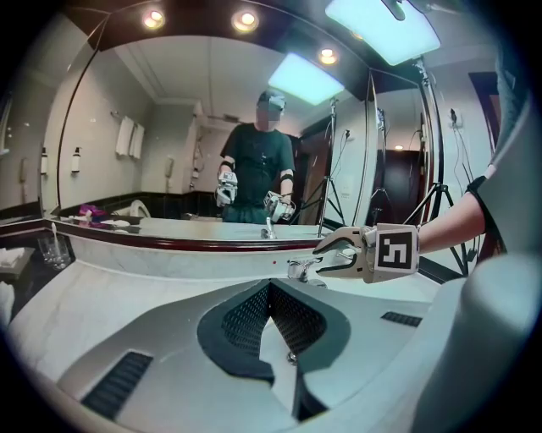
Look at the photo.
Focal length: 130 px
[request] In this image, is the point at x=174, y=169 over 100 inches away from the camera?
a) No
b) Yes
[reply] a)
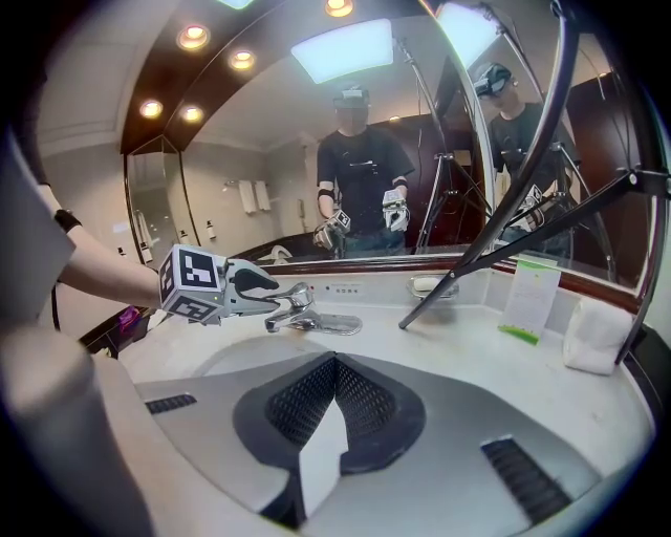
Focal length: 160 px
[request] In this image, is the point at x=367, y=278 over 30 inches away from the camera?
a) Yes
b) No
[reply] b)
